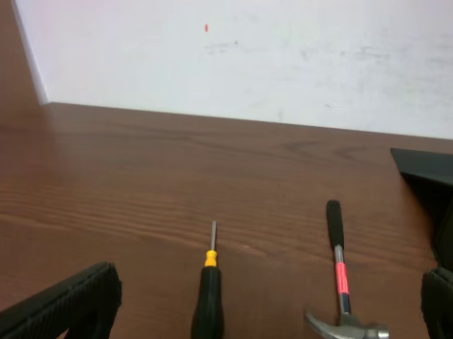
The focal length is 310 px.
[request] How far in front of the end effector tip, along its axis, is the screwdriver at (207,301)?
[reply] Around 11.4 centimeters
[request] How far left or right of the fingertips is the screwdriver at (207,301)?
[reply] Left by 5.3 centimeters
